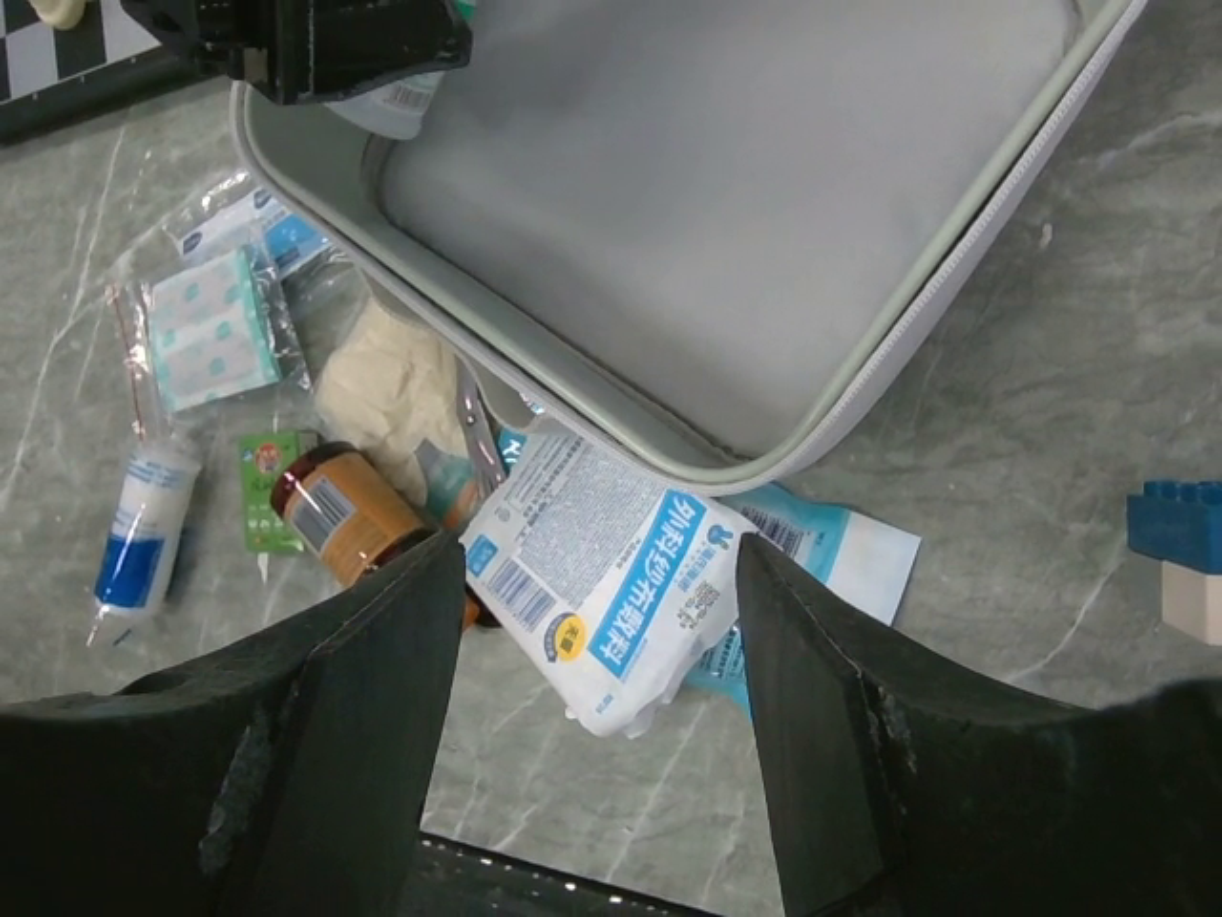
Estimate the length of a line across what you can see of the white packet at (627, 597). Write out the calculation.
Physical size ≈ 10.5 cm
Endpoints: (488, 502), (705, 651)
Size in pixels = √((705 − 488)² + (651 − 502)²) = 263 px
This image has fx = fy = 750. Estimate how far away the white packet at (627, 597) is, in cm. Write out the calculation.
Distance = focal length × physical size ÷ size in pixels = 750 × 10.5 ÷ 263 = 29.9 cm
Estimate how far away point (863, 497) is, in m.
0.289
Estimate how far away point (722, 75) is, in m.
0.304
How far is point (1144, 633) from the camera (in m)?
0.260
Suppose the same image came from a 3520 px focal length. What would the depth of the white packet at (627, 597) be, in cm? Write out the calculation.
Distance = focal length × physical size ÷ size in pixels = 3520 × 10.5 ÷ 263 = 140.5 cm
